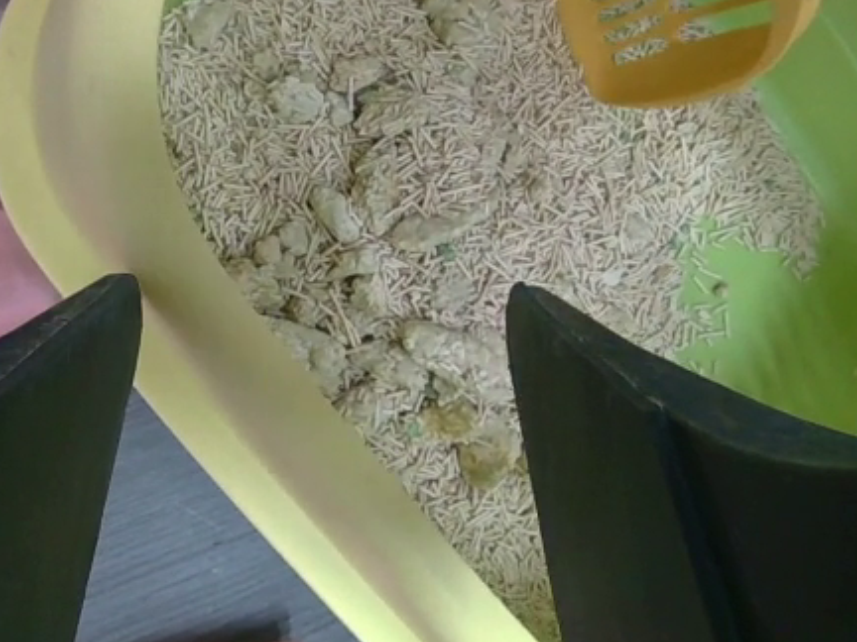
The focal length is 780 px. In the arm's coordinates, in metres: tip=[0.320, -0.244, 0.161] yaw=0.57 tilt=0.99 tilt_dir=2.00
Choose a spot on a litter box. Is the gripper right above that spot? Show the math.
Litter box: pixel (836, 347)
Spot straight below the gripper: (254, 287)
Gap right in the picture ~ 0.252 m
Gap up in the picture ~ -0.024 m
Picture right, in the arm's axes = (cos(yaw), sin(yaw)) = (cos(0.57), sin(0.57)) = (0.842, 0.540)
Picture up, in the arm's axes = (-sin(yaw), cos(yaw)) = (-0.540, 0.842)
Move = gap right * picture right + gap up * picture up = 0.252 * (0.842, 0.540) + (-0.024) * (-0.540, 0.842) = (0.225, 0.116) m
New position = tip + move = (0.320, -0.244) + (0.225, 0.116) = (0.545, -0.128) m
Distance to move = sqrt(0.225**2 + 0.116**2) = 0.253 m
Lined up (within 0.02 m)? 0.253 >= 0.02, so no
